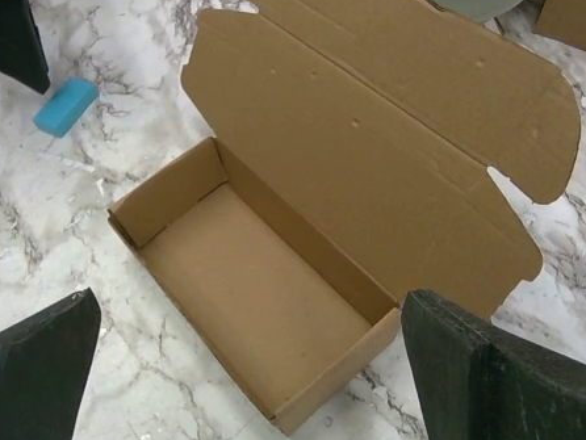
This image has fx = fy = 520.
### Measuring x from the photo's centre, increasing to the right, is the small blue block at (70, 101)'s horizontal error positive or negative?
negative

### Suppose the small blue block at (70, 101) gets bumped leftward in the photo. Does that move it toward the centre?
no

